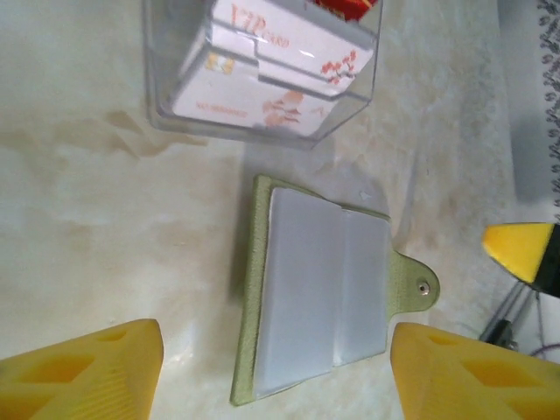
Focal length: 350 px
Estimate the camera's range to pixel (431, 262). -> Around 33.1 cm
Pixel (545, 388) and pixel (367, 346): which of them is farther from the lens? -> Pixel (367, 346)
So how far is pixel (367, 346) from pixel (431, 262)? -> Around 13.6 cm
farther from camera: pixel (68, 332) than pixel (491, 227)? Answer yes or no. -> No
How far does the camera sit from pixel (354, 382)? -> Around 24.0 cm
